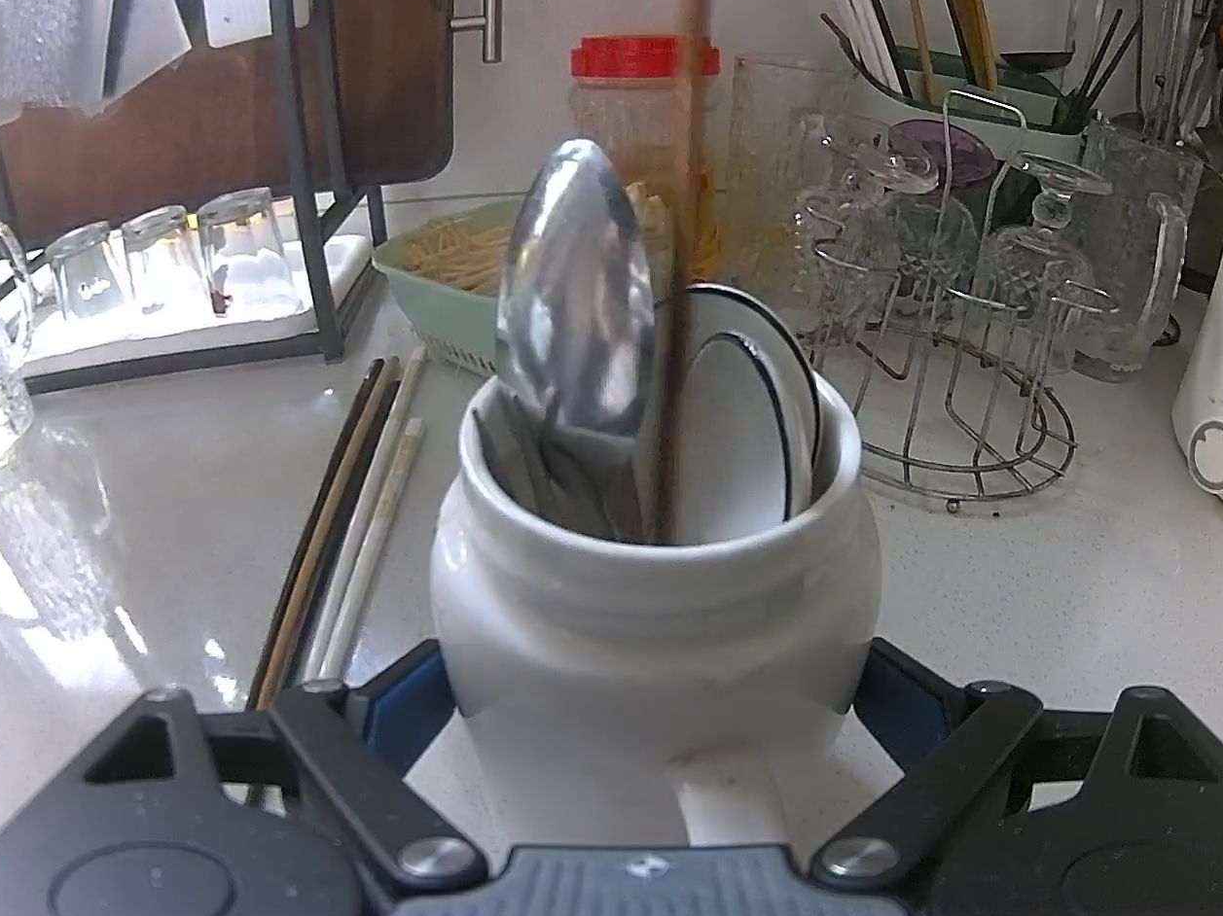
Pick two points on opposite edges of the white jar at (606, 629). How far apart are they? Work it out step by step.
Physical size: about 6.5 cm
Edge pixels: (441, 646), (878, 602)
Size in the image = sqrt((878 - 441)^2 + (646 - 602)^2) = 439 px
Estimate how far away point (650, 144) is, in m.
0.41
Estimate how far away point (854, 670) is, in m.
0.10
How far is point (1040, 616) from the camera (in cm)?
24.8
